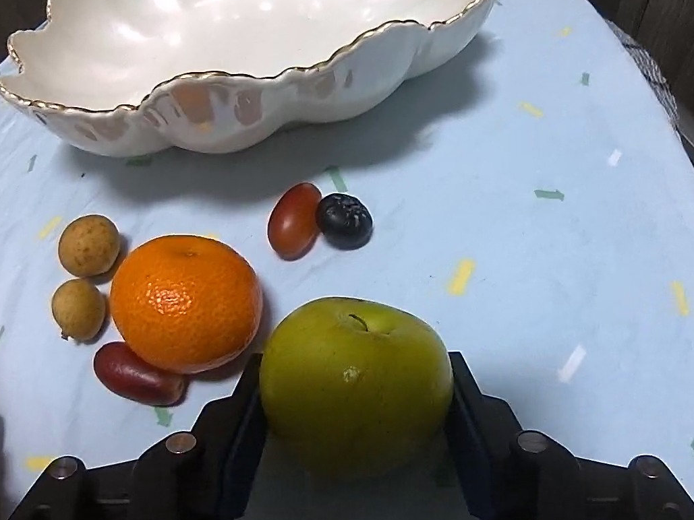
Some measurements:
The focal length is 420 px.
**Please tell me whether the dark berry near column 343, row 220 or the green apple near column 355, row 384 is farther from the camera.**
dark berry

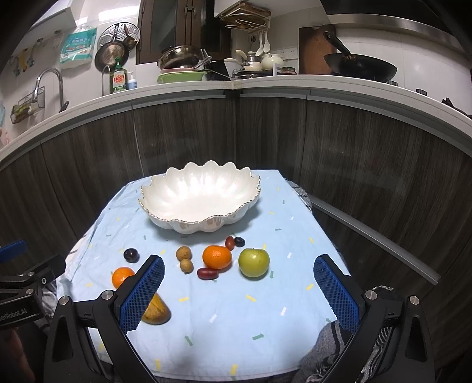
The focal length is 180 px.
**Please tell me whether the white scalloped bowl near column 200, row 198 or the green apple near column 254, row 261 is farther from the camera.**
white scalloped bowl

